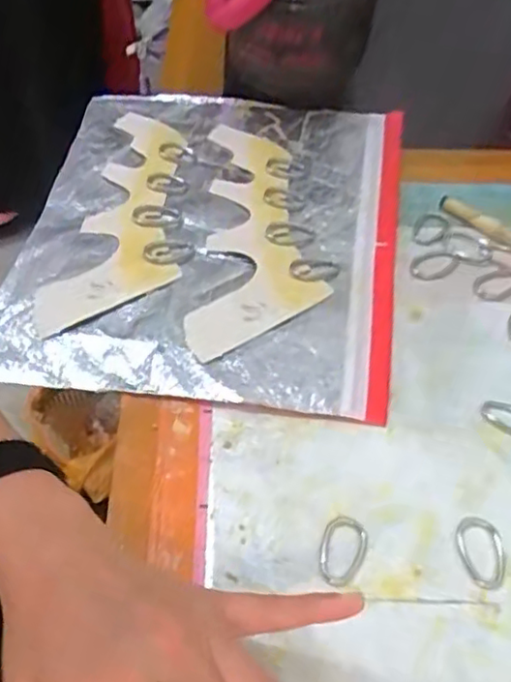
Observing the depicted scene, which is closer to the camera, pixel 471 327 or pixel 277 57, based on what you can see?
pixel 471 327

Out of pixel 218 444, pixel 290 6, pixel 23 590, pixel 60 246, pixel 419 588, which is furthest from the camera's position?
pixel 290 6

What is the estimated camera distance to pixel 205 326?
1.257ft

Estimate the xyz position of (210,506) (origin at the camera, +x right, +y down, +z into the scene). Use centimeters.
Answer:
(-2.3, 8.5, 31.0)

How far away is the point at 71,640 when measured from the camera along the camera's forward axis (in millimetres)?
204

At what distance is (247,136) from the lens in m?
0.52

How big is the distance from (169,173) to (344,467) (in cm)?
27.0

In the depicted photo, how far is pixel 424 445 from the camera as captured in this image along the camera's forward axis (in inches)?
13.43

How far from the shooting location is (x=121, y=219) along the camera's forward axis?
45.0 centimetres

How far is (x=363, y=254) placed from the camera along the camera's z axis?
43.8cm

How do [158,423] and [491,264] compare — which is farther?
[491,264]

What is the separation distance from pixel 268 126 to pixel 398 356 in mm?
242

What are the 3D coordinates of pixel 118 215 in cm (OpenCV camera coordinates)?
(-10.0, -8.8, 45.4)

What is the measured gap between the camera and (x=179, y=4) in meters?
0.70

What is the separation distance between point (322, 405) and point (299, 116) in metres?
0.28

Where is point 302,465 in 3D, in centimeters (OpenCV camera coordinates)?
(2.3, 6.6, 32.6)

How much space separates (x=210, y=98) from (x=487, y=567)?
1.373 ft

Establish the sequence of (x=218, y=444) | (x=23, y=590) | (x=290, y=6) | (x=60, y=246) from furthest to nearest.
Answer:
(x=290, y=6), (x=60, y=246), (x=218, y=444), (x=23, y=590)

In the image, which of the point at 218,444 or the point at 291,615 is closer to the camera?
the point at 291,615

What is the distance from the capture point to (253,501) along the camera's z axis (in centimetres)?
31.2

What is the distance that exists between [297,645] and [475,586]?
89mm

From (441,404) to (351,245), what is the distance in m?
0.14

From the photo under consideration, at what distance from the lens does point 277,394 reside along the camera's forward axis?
352 millimetres
